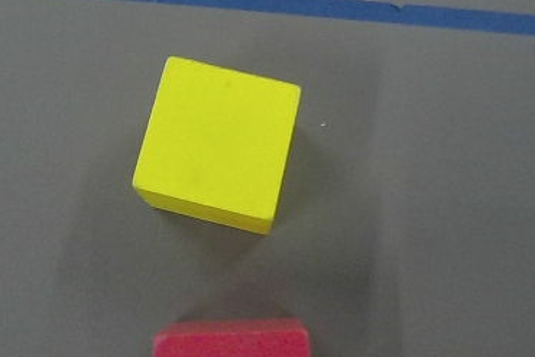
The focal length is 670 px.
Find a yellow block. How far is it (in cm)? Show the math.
Pixel: (211, 164)
Edge pixels: (147, 126), (285, 161)
Size in the image = sqrt((285 - 147)^2 + (161 - 126)^2) = 142 px
True size: about 4.2 cm
Distance from the camera = focal length * true size / size in the image = 670 * 4.2 / 142 = 19.8 cm
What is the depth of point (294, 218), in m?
0.245
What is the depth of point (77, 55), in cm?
26.3
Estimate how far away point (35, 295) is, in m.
0.236
